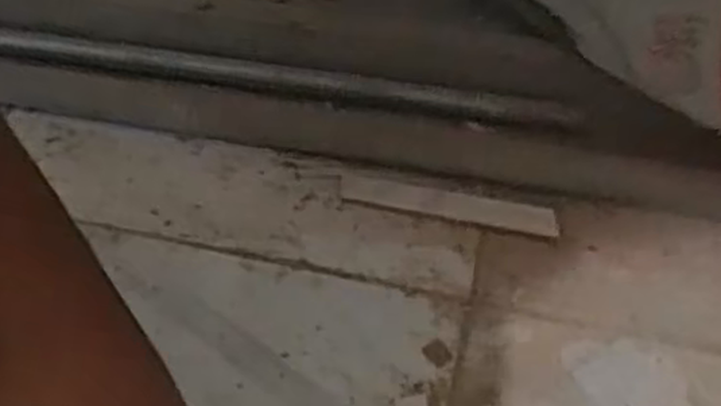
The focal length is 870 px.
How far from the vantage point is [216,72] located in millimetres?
718

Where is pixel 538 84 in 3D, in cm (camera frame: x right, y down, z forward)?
(13.6, -9.1, 67.0)

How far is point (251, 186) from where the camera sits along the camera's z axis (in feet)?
2.147

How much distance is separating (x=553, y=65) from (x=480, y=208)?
0.130 meters

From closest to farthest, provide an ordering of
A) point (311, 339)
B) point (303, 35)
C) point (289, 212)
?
point (311, 339) → point (289, 212) → point (303, 35)

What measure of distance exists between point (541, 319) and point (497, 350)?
0.039m

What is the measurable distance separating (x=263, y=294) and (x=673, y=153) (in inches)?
12.08

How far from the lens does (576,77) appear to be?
658 mm

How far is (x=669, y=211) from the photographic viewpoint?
2.050 ft

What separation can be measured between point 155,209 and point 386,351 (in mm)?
203

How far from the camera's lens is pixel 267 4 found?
0.720m

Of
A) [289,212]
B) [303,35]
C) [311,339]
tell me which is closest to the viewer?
[311,339]

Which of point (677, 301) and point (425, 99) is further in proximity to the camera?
point (425, 99)

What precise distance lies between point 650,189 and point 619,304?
9.3cm

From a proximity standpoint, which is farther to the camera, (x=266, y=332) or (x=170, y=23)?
(x=170, y=23)

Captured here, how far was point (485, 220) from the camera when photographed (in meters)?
0.631

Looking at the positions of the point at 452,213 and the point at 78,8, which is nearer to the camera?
the point at 452,213

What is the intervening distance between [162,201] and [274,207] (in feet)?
0.277

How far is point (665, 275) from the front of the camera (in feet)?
1.962

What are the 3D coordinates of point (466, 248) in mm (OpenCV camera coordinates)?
(75, 32, 616)

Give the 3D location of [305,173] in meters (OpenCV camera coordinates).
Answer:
(-0.042, -0.023, 0.661)

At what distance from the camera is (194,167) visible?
0.666 m

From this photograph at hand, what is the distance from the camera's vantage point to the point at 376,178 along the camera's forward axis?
655 millimetres
